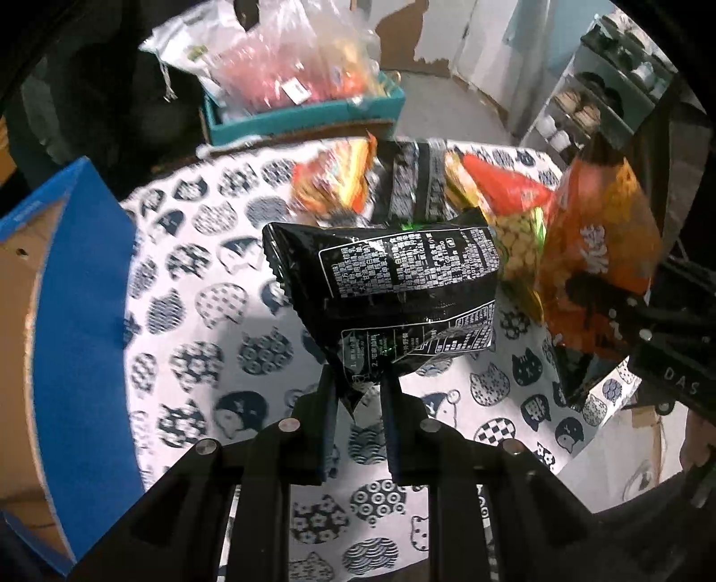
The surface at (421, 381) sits 21.3 cm from the camera.
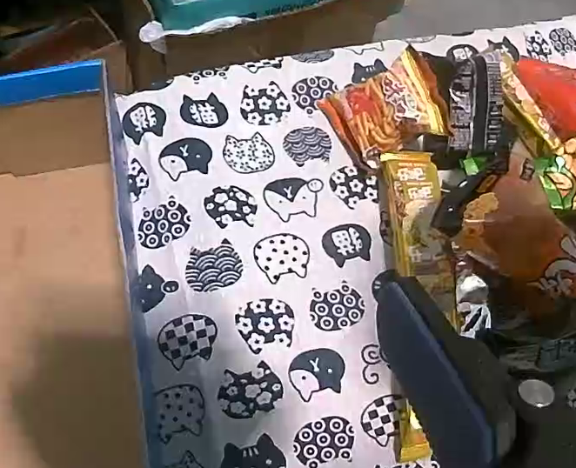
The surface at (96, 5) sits 74.3 cm from the camera.
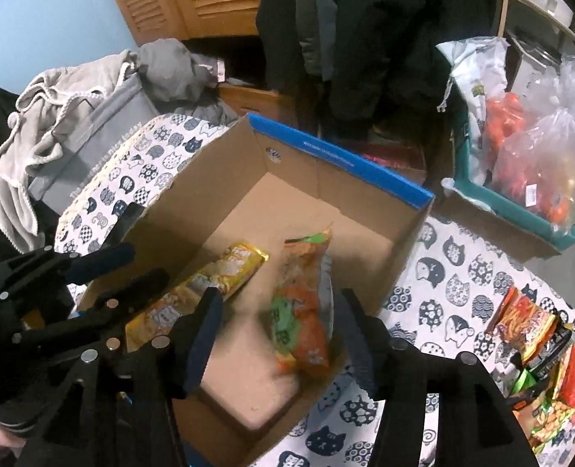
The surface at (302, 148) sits 26.3 cm from the camera.
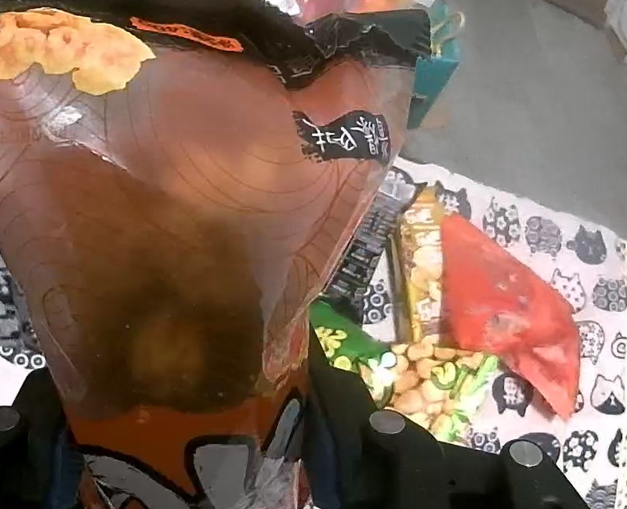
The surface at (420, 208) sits 33.7 cm from the camera.
